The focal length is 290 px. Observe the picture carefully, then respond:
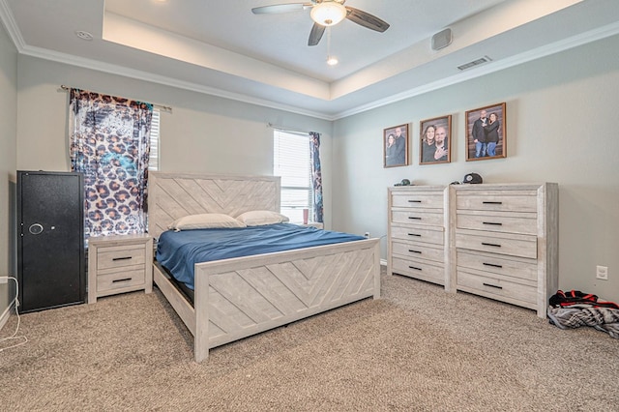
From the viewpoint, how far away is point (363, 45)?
3453mm

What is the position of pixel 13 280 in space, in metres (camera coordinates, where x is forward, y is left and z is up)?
(2.72, 2.78, -0.70)

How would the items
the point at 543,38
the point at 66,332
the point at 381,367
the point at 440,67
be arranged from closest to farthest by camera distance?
the point at 381,367 → the point at 66,332 → the point at 543,38 → the point at 440,67

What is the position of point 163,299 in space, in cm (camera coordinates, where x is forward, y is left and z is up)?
(304, 153, -98)

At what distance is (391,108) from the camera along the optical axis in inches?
178

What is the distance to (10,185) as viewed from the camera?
2.71 metres

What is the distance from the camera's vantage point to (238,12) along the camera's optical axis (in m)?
2.81

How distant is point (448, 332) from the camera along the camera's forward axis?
235 centimetres

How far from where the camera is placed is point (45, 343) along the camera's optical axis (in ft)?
7.02

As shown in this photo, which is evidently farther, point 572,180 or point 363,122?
point 363,122

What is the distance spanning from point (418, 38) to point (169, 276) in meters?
3.73

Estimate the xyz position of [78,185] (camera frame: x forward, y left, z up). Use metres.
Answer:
(2.87, 2.28, 0.21)

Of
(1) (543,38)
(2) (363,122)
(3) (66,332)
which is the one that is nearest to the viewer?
(3) (66,332)

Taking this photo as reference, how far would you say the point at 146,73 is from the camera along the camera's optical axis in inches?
141

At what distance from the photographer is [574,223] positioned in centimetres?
281

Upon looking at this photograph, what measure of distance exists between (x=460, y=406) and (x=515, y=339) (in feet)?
3.52

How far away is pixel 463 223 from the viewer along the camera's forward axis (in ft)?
10.7

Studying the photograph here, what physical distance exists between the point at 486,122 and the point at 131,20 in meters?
4.04

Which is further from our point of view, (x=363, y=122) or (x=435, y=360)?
(x=363, y=122)

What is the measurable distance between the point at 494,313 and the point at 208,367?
2.54 meters

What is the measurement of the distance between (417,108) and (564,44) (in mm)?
1649

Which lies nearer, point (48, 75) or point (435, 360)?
point (435, 360)

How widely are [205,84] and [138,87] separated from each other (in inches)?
31.9
